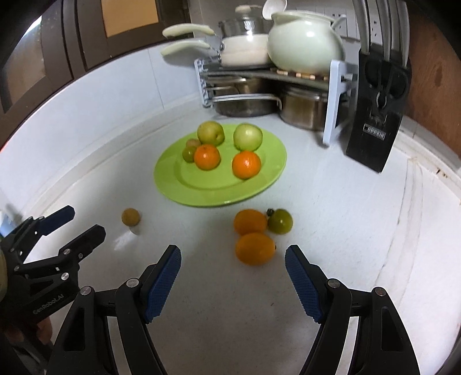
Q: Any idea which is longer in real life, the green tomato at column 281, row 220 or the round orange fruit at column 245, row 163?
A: the round orange fruit
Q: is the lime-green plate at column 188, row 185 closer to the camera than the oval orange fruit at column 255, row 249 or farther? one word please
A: farther
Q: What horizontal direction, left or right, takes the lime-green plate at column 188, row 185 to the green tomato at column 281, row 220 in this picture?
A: right
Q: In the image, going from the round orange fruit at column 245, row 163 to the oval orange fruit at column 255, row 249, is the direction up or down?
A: down
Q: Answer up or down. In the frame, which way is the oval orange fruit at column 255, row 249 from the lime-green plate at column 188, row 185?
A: down
